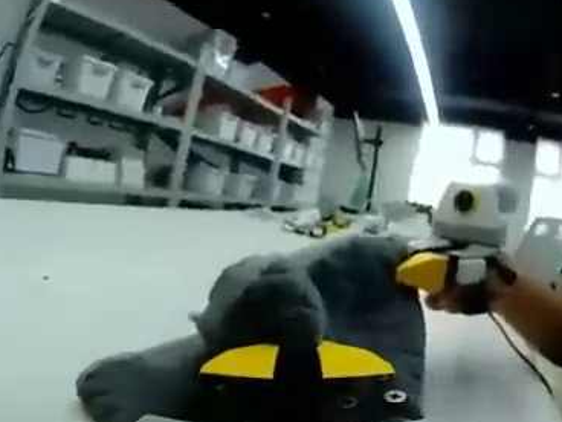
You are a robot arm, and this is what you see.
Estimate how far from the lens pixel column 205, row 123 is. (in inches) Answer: roughly 122.4 in
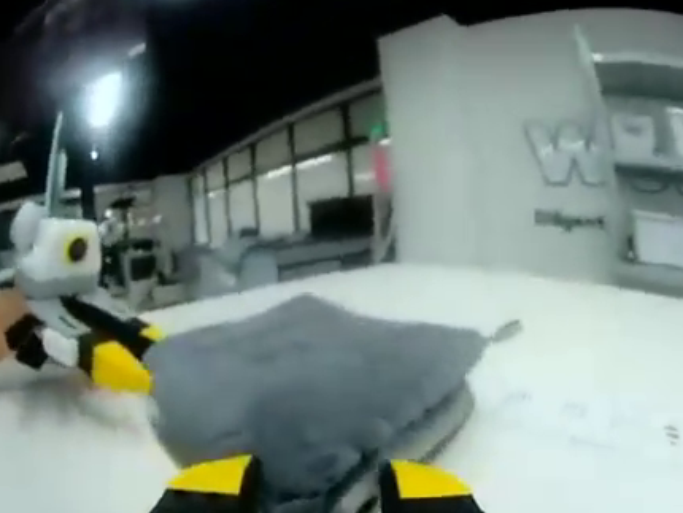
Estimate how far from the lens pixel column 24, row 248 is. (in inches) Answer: roughly 7.4 in
